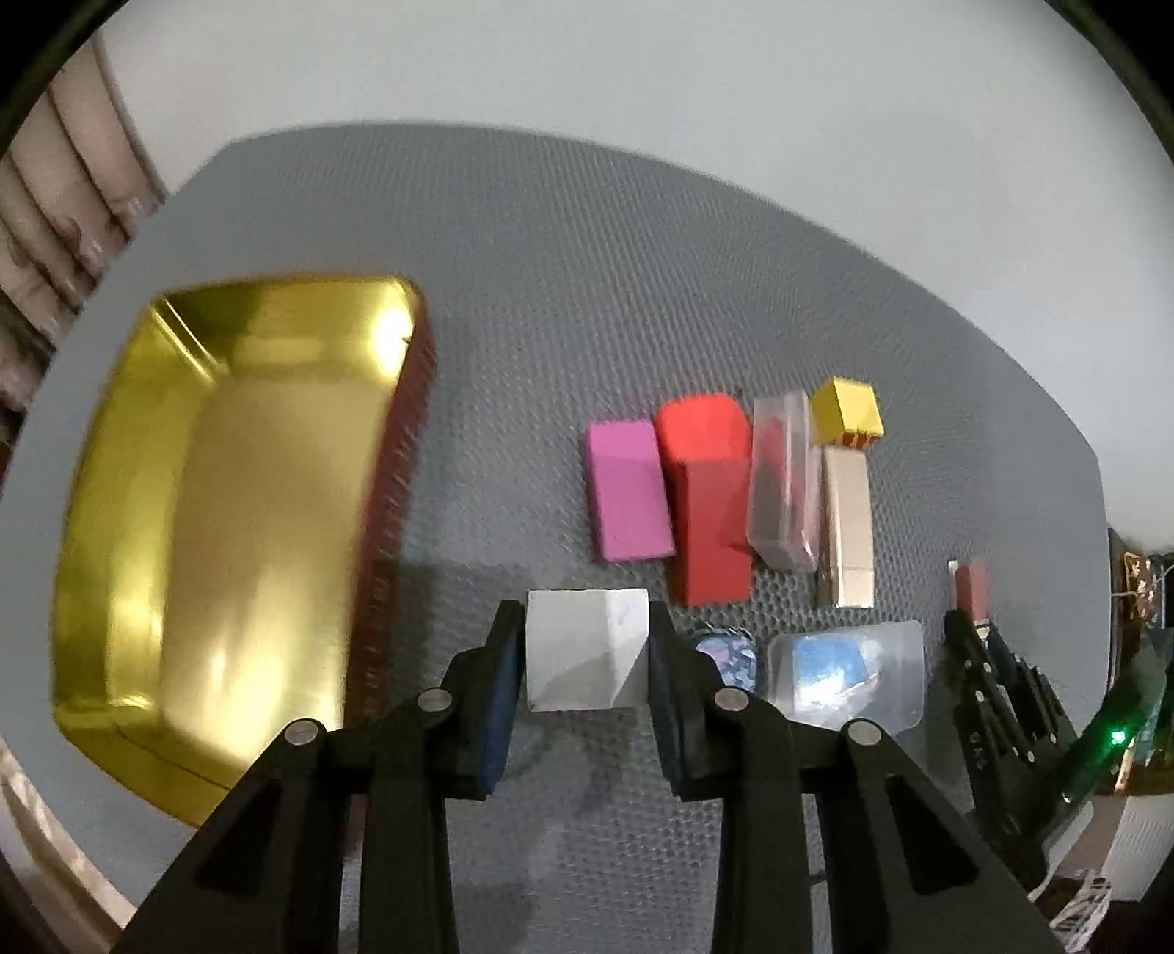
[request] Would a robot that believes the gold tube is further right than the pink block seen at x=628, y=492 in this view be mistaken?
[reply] No.
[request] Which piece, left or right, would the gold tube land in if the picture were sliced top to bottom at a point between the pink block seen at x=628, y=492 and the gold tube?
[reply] Right.
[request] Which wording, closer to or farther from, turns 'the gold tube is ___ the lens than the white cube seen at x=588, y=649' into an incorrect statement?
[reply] Closer to.
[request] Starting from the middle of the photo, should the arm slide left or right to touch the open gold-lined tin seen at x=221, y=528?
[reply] Left.
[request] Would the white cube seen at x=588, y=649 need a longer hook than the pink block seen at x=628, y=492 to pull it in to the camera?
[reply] No.
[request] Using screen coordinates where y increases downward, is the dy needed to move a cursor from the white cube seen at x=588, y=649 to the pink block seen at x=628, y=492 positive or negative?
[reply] Negative.
